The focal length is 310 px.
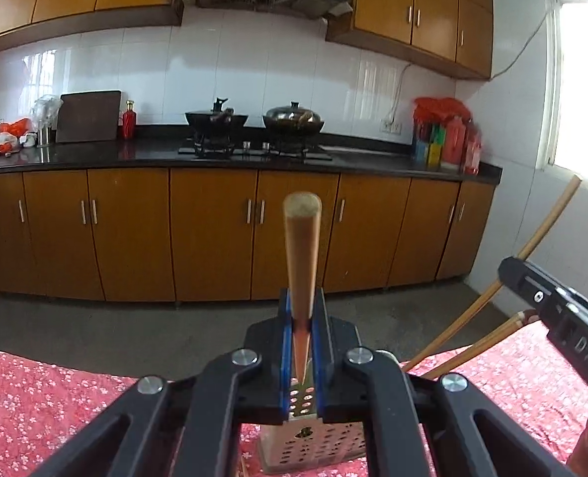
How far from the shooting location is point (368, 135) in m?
1.921

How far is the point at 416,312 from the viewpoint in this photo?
1.636 m

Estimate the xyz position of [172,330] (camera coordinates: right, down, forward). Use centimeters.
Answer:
(-56.4, 43.4, 130.0)

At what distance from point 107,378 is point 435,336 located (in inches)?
60.15

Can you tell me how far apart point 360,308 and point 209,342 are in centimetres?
83.4

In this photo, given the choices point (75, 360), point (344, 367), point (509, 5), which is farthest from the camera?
point (509, 5)

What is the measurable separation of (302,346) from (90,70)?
6.469 ft

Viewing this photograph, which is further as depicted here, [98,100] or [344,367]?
[98,100]

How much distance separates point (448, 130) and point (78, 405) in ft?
6.933

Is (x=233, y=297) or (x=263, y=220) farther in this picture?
(x=233, y=297)

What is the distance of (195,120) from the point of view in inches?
51.25

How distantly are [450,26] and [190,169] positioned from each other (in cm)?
174.0

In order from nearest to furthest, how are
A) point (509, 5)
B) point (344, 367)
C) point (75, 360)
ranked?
point (344, 367), point (75, 360), point (509, 5)

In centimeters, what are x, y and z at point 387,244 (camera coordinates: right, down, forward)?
(51.1, 3.8, 162.0)

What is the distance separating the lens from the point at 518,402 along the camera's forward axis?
0.350 m

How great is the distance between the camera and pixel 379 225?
1.545 metres

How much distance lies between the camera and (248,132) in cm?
158.7

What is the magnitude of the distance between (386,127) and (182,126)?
1334 millimetres

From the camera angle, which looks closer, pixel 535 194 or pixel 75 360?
pixel 75 360

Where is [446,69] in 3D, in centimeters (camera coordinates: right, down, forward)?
(105.5, -115.9, 168.4)

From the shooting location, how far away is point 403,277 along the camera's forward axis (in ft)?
5.779

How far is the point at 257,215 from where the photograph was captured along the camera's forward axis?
1345 millimetres

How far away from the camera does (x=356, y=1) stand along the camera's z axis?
120.9cm
